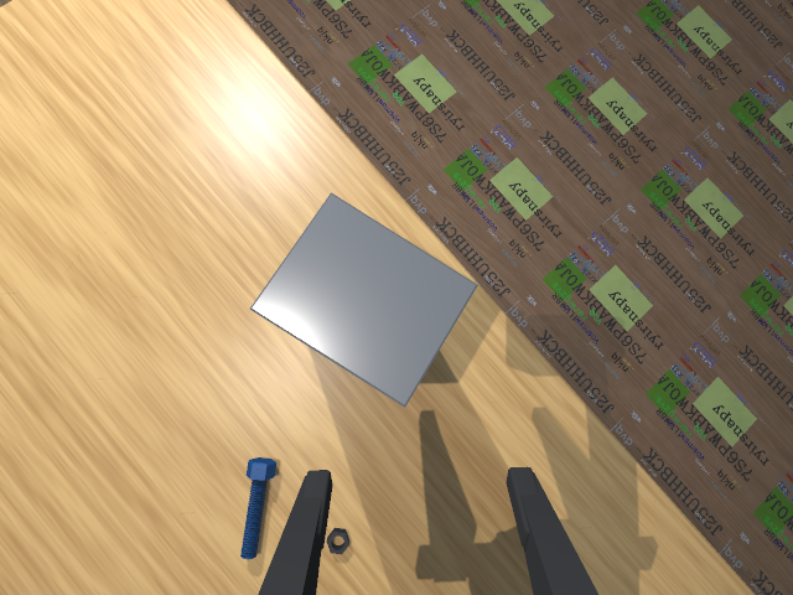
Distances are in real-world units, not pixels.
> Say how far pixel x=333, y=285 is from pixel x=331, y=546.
~19.9 cm
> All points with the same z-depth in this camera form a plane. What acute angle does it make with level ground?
~10°
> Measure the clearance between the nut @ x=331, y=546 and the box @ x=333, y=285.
~9.7 cm
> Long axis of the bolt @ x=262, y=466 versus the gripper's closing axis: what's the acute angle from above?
~83°
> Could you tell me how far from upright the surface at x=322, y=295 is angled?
~90°
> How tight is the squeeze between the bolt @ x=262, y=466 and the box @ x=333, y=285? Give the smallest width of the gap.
~7.8 cm
